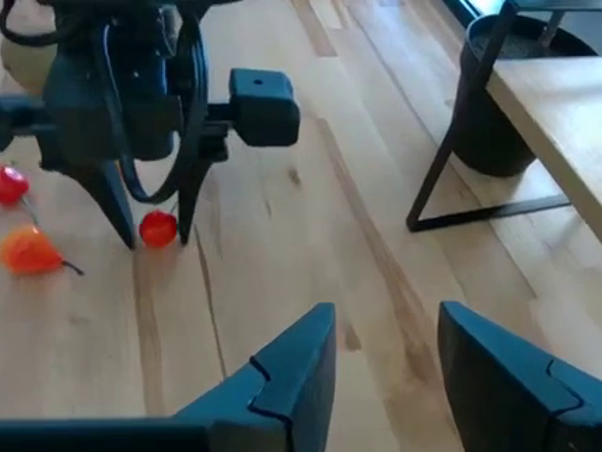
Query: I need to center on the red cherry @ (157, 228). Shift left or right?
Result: left
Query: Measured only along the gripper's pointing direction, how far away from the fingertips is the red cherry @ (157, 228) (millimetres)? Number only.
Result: 191
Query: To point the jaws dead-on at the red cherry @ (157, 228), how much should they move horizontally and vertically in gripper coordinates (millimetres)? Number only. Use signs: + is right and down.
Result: (-140, 38)
